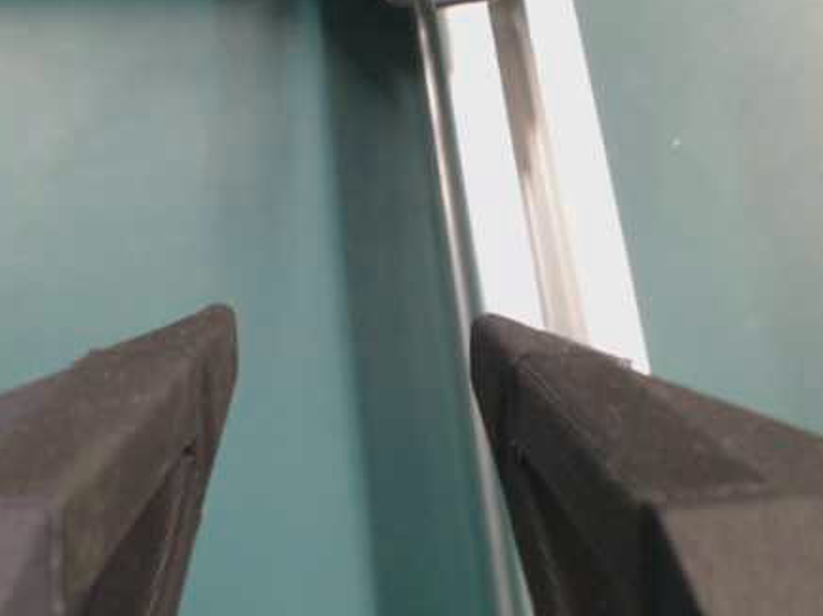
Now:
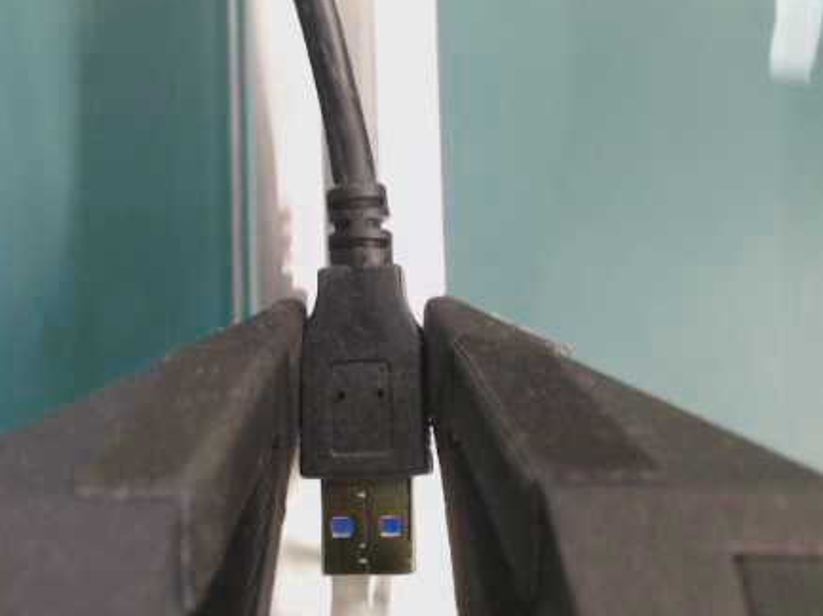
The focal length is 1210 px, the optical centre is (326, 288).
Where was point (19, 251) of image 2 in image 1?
out of view
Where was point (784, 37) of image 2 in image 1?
out of view
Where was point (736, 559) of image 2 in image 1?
on the gripper
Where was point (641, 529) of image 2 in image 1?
on the gripper
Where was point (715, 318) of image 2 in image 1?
out of view
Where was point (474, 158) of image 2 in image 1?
out of view
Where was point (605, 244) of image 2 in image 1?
out of view
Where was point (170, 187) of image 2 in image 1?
out of view
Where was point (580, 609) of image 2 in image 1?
on the gripper
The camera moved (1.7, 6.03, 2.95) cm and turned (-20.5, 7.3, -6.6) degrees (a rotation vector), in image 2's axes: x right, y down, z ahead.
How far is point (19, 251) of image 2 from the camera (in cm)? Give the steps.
Same point in image 1: out of view, so can't triangulate
Depth: about 19.2 cm
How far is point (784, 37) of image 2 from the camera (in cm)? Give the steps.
Same point in image 1: out of view, so can't triangulate
Depth: about 22.5 cm
